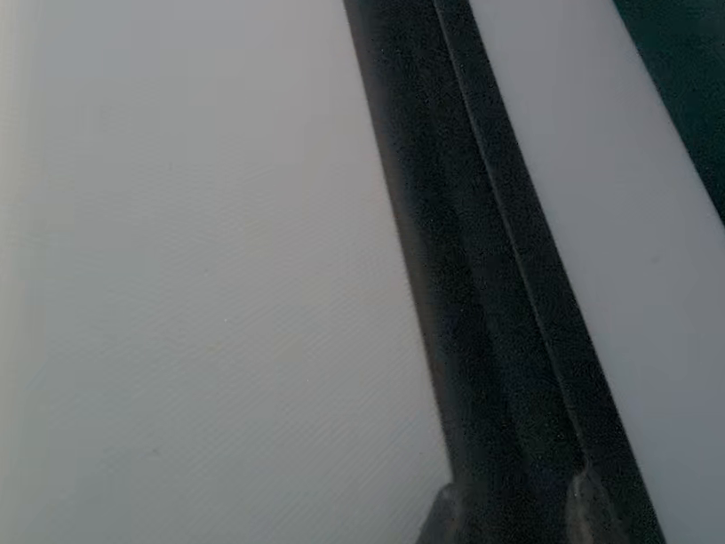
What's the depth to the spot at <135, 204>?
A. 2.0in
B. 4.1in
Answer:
B
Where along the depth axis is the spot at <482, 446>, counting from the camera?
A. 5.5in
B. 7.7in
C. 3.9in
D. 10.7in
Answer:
C
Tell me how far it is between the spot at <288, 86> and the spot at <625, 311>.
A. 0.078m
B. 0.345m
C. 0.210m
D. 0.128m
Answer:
A
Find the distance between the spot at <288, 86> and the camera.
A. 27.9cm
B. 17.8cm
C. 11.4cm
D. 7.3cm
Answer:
C
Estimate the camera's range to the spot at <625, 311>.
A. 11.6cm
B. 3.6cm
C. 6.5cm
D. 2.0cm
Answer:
A
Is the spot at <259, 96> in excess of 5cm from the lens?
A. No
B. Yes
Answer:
B
